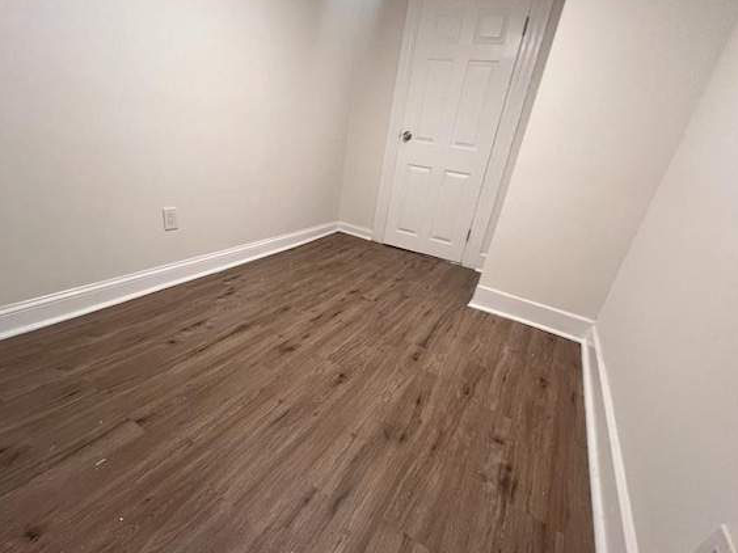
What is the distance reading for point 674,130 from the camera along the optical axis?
168cm

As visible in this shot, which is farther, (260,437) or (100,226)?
(100,226)

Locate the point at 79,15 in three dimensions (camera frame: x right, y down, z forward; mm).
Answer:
(-1114, -1002, 1238)

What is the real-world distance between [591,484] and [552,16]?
2746mm

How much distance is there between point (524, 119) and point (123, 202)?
2.66 m

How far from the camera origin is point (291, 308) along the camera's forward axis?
6.22 ft

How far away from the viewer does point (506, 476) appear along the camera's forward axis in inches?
43.8

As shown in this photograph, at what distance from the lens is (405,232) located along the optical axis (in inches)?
125

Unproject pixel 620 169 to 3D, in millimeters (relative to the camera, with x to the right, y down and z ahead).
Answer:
(1298, -553, 1800)

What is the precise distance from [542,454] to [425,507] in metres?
0.53

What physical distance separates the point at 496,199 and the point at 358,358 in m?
1.90

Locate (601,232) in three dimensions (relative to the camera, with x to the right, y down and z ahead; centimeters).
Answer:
(128, -24, 191)

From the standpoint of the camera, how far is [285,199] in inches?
103

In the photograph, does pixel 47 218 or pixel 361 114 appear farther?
pixel 361 114

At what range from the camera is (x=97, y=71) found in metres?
1.34

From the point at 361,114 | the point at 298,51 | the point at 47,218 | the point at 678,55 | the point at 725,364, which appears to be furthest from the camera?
the point at 361,114

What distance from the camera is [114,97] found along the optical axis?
142 cm

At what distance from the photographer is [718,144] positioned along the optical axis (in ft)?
4.11

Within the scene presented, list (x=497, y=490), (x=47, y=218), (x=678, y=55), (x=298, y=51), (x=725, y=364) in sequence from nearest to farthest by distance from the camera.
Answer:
(x=725, y=364), (x=497, y=490), (x=47, y=218), (x=678, y=55), (x=298, y=51)

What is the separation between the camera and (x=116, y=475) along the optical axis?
0.91 metres

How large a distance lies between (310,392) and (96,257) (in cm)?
124

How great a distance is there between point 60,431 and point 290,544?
0.81 m

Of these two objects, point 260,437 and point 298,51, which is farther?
point 298,51
